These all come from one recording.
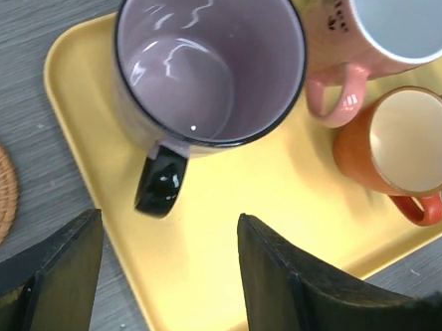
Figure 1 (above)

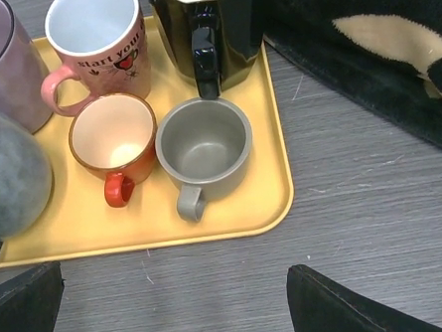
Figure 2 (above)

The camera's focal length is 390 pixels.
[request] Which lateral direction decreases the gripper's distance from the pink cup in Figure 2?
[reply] left
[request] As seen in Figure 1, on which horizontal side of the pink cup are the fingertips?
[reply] left
